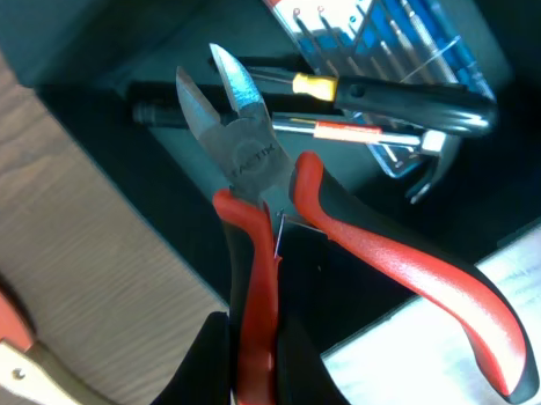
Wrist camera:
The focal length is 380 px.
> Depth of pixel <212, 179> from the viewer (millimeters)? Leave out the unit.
242
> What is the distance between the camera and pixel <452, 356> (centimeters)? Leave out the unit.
28.2
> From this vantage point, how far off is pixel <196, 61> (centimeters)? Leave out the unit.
21.9
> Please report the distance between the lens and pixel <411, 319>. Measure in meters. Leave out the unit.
0.274
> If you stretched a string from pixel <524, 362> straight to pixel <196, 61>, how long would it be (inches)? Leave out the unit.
8.1
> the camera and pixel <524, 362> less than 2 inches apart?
No.
